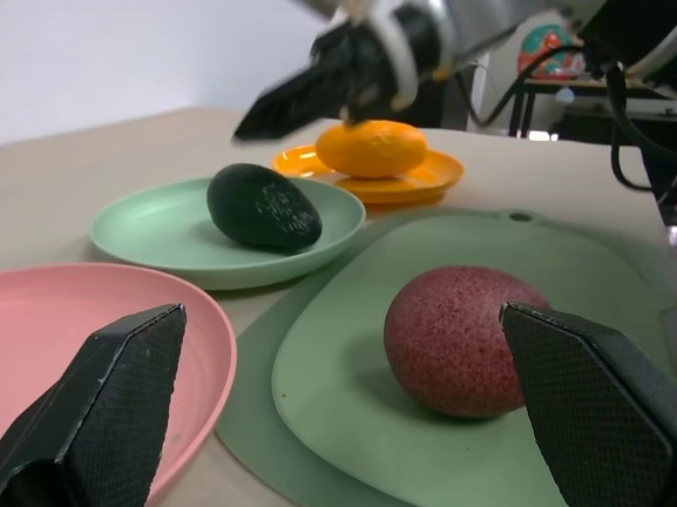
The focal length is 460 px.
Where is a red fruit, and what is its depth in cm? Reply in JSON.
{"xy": [446, 346], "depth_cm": 15.9}
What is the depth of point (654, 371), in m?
0.066
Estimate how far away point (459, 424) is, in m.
0.176
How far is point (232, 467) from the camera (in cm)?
16.4
